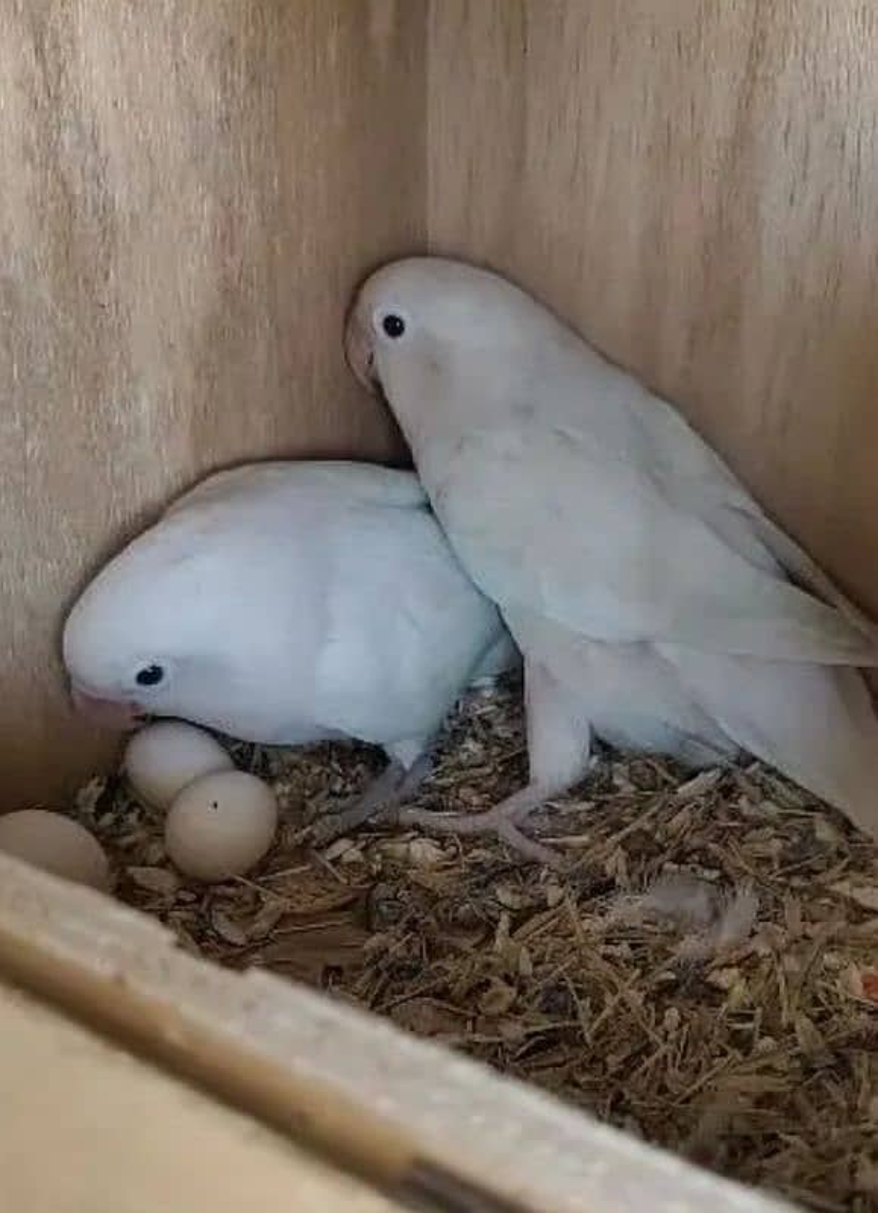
Seen from the camera, the white egg @ column 222, row 825 lies at a depth of 46.3 centimeters.
Straight-line distance, the second white egg @ column 170, row 760 to the white egg @ column 222, row 825: 2.1 centimeters.
From the lens, the spot at pixel column 746, row 993 is about 44.0 centimeters away.
From where the picture was taken, the white lovebird @ column 291, row 616 is about 47.1 centimeters away.
The second white egg @ column 170, row 760 has a depth from the camera of 47.9 centimeters.
